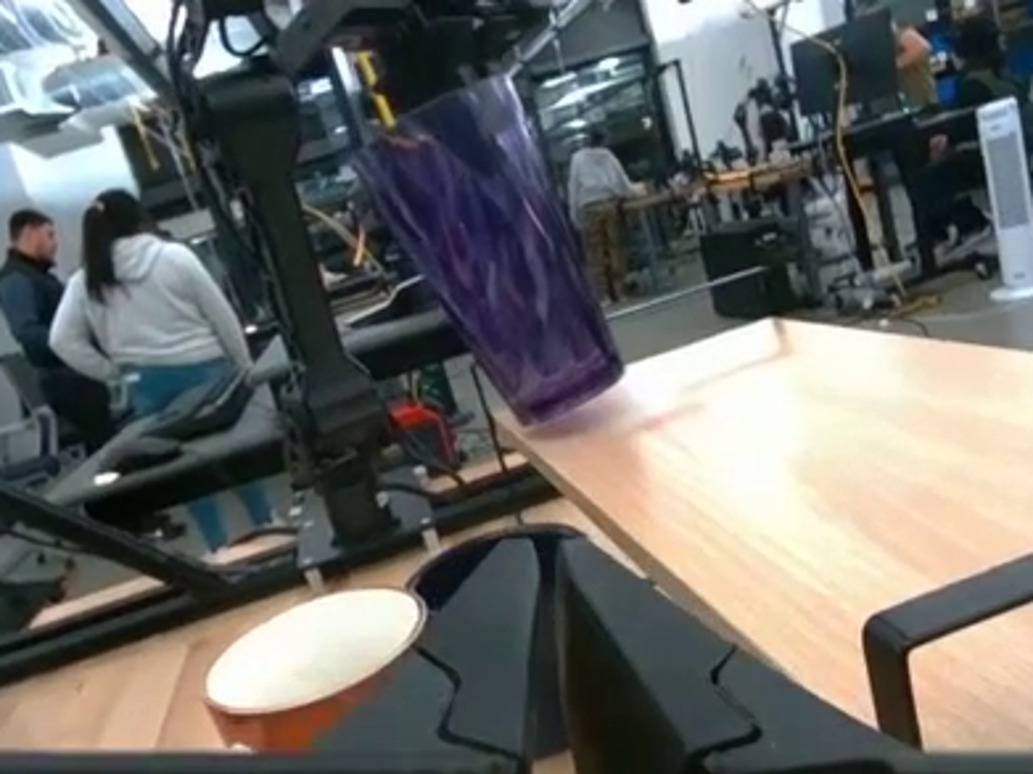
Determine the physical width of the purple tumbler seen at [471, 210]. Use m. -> 0.079 m
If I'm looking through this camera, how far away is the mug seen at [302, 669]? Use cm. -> 33.9 cm
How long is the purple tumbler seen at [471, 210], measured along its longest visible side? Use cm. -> 17.1 cm
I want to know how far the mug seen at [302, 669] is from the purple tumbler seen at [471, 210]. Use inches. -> 9.2 in
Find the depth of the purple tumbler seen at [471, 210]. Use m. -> 0.432 m
